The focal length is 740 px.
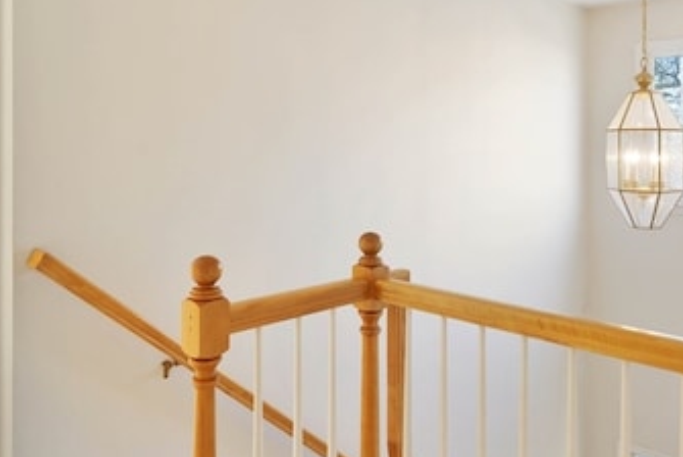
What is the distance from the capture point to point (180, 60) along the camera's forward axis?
2890mm

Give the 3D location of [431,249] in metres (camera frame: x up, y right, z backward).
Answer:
(-0.12, 0.51, -4.22)

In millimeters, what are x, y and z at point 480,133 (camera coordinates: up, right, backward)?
(575, 849, -4540)

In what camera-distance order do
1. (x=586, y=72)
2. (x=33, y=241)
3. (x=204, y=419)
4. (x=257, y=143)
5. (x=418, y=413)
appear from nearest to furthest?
(x=204, y=419) → (x=33, y=241) → (x=257, y=143) → (x=418, y=413) → (x=586, y=72)

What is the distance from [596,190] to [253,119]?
3370mm

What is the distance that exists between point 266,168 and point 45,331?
3.76 ft

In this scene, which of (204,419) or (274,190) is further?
(274,190)

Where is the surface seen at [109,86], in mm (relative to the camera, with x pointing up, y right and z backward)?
(497, -818, -2667)

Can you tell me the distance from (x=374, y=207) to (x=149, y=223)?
1331mm

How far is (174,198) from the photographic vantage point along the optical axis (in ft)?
9.44

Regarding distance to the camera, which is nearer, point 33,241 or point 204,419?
point 204,419

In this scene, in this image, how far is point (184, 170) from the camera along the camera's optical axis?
9.55ft

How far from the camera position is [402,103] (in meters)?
3.96

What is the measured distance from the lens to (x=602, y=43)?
5.52 m

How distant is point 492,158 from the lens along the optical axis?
4660 millimetres

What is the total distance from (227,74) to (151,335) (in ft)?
3.64

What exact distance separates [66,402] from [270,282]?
40.0 inches

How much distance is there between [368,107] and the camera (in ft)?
12.3

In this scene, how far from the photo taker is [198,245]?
297 centimetres

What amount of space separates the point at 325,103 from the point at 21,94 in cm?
143

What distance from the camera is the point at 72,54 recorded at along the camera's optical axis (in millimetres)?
2572

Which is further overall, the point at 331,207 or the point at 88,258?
the point at 331,207

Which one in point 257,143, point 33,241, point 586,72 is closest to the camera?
point 33,241
